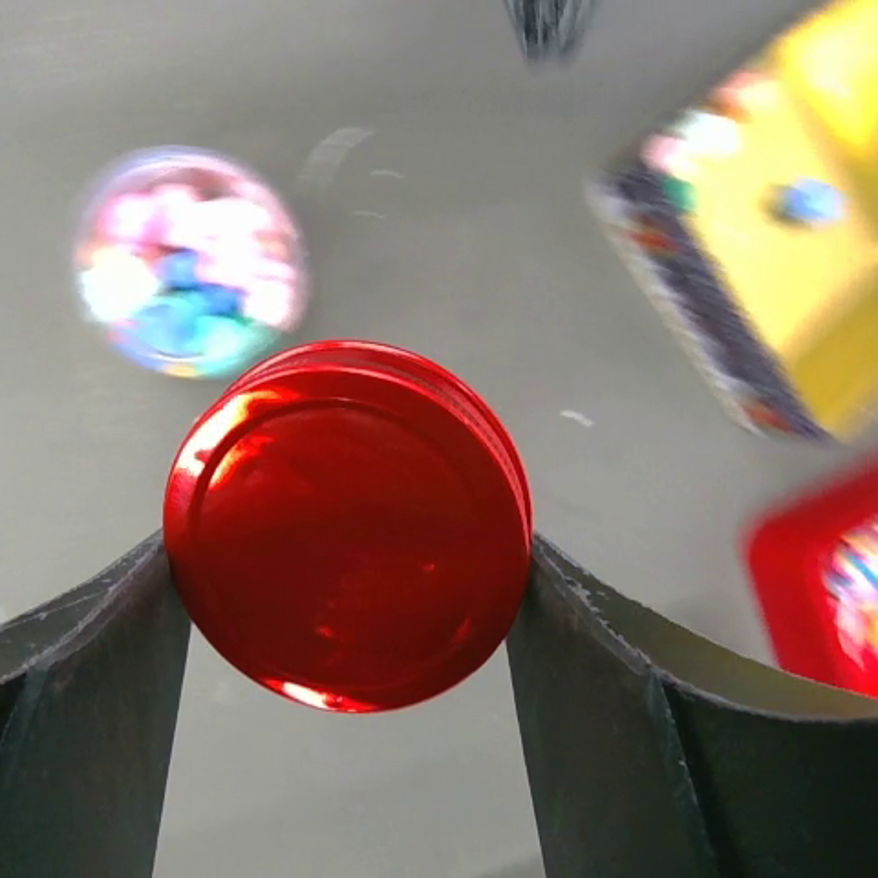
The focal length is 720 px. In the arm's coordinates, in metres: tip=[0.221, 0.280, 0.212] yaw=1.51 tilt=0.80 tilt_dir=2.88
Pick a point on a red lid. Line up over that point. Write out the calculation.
Red lid: at (346, 525)
Where the gripper would land: (351, 542)
Offset right in the picture: about -0.007 m
Offset up in the picture: about 0.010 m
Picture right, in the arm's axes = (cos(yaw), sin(yaw)) = (cos(1.51), sin(1.51)) = (0.061, 0.998)
Picture up, in the arm's axes = (-sin(yaw), cos(yaw)) = (-0.998, 0.061)
Move = offset right * picture right + offset up * picture up = -0.007 * (0.061, 0.998) + 0.010 * (-0.998, 0.061) = (-0.010, -0.006) m
Goal = tip + move = (0.221, 0.280) + (-0.010, -0.006) = (0.211, 0.274) m
Distance to move = sqrt((-0.010)^2 + (-0.006)^2) = 0.012 m
Lined up already (within 0.02 m)? 0.012 < 0.02, so yes
